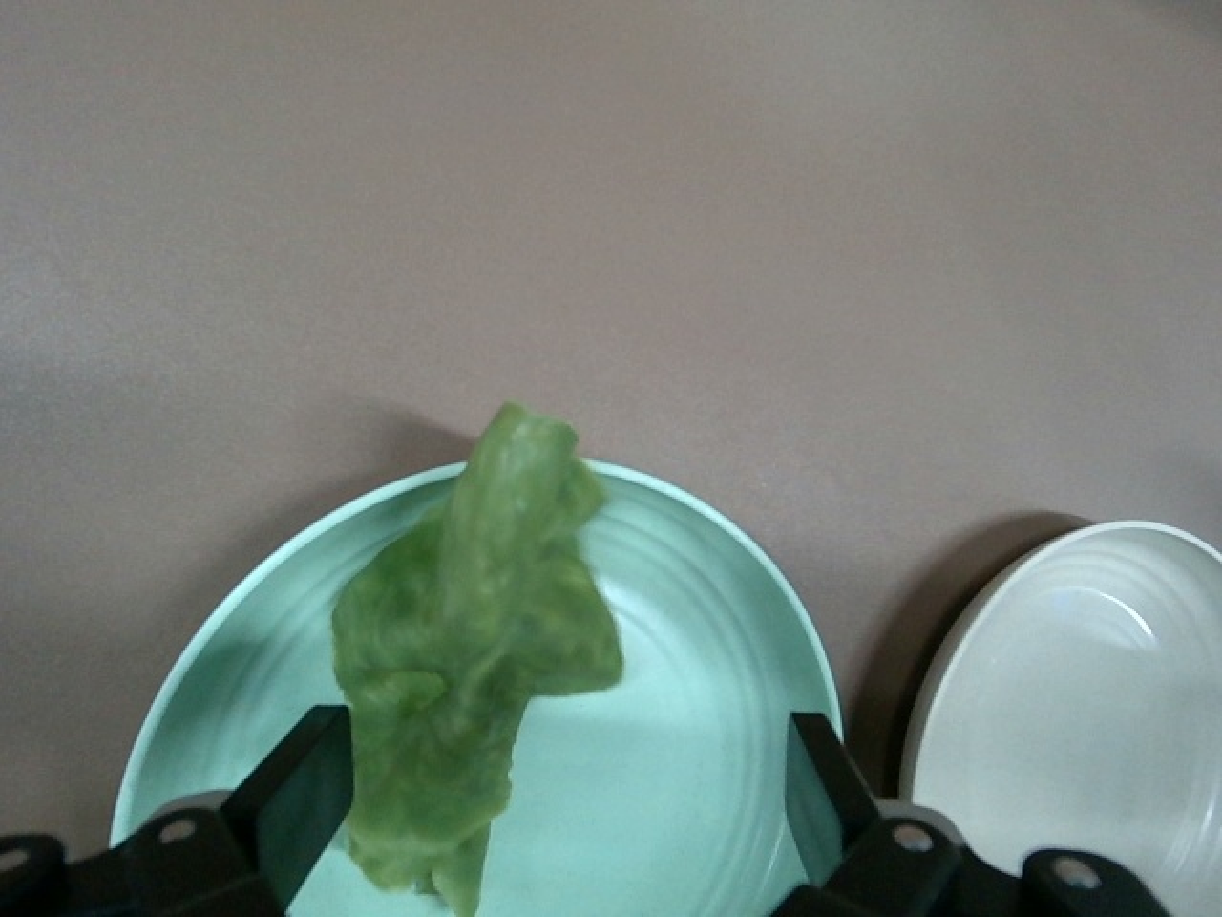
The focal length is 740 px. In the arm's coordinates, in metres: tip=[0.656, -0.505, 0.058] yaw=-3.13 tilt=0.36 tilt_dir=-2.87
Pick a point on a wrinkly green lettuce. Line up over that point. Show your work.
Wrinkly green lettuce: at (468, 660)
Going straight down, the gripper lands at: (543, 712)
Error right in the picture ≈ -0.020 m
Error up in the picture ≈ 0.017 m
Picture right, in the arm's axes = (cos(yaw), sin(yaw)) = (cos(-3.13), sin(-3.13)) = (-1.000, -0.012)
Picture up, in the arm's axes = (-sin(yaw), cos(yaw)) = (0.012, -1.000)
Move = error right × picture right + error up × picture up = -0.020 × (-1.000, -0.012) + 0.017 × (0.012, -1.000) = (0.020, -0.017) m
New position = tip + move = (0.656, -0.505) + (0.020, -0.017) = (0.676, -0.522) m
Distance to move = √(0.020² + (-0.017)²) = 0.026 m
Already lined up (within 0.02 m)? 0.026 ≥ 0.02, so no
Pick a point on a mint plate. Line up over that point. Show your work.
Mint plate: at (707, 763)
Going straight down, the gripper lands at: (543, 712)
Error right in the picture ≈ 0.060 m
Error up in the picture ≈ -0.033 m
Picture right, in the arm's axes = (cos(yaw), sin(yaw)) = (cos(-3.13), sin(-3.13)) = (-1.000, -0.012)
Picture up, in the arm's axes = (-sin(yaw), cos(yaw)) = (0.012, -1.000)
Move = error right × picture right + error up × picture up = 0.060 × (-1.000, -0.012) + (-0.033) × (0.012, -1.000) = (-0.060, 0.032) m
New position = tip + move = (0.656, -0.505) + (-0.060, 0.032) = (0.596, -0.473) m
Distance to move = √((-0.060)² + 0.032²) = 0.068 m
Already lined up (within 0.02 m)? 0.068 ≥ 0.02, so no
